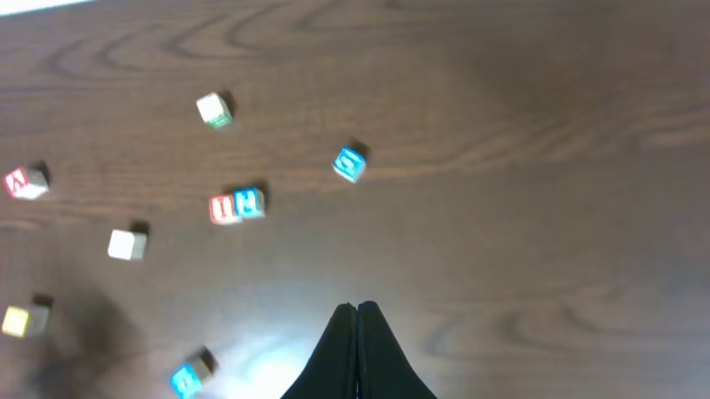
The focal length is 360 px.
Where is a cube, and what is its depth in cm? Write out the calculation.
Location: (127, 244)
Edges: (125, 260), (129, 232)
Size in the image = √((129 − 125)² + (260 − 232)²) = 28 px
Actual size ≈ 3.5 cm
Depth = focal length × actual size / size in the image = 360 × 3.5 / 28 = 45.0 cm
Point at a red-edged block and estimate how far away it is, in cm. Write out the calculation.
Location: (223, 214)
Edges: (221, 196), (226, 224)
Size in the image = √((226 − 221)² + (224 − 196)²) = 28 px
Actual size ≈ 3.7 cm
Depth = focal length × actual size / size in the image = 360 × 3.7 / 28 = 47.6 cm
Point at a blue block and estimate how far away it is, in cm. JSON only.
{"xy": [183, 375], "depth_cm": 43.4}
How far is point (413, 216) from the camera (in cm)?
46.4
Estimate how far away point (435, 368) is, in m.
0.432
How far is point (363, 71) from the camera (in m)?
0.502
